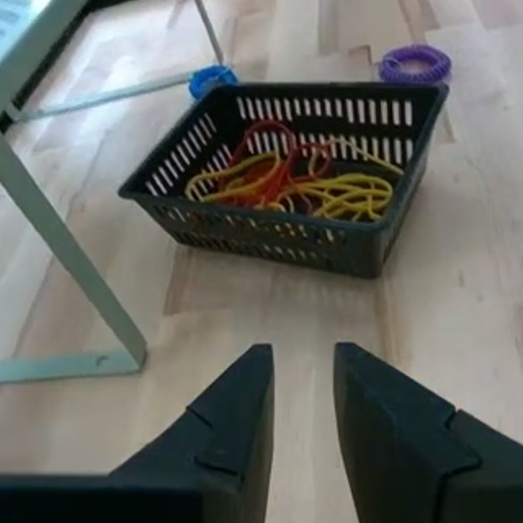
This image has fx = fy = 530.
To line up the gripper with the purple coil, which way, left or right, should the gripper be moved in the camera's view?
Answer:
right
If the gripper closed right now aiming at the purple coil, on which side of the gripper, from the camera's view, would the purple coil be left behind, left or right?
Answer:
right
